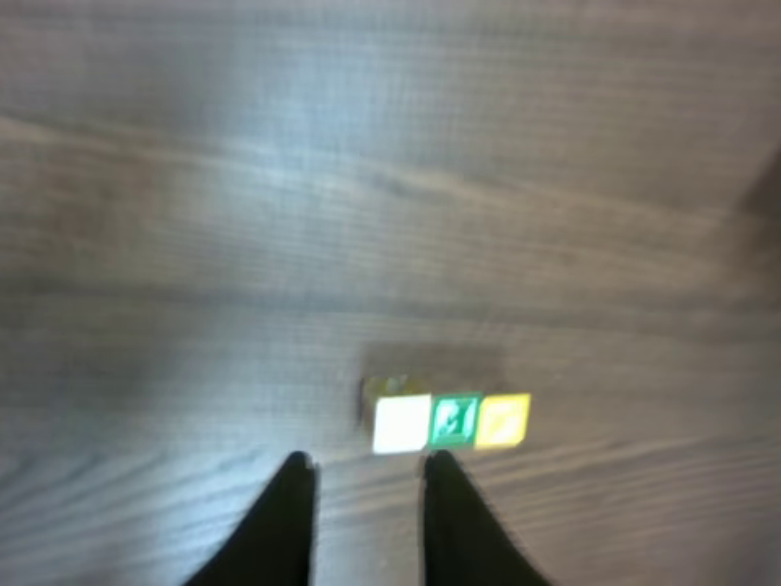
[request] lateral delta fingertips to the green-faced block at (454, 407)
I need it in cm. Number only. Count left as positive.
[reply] -5.0
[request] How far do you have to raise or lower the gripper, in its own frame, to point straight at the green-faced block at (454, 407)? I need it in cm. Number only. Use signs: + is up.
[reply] -10.8
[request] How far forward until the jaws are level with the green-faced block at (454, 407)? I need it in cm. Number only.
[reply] 15.9
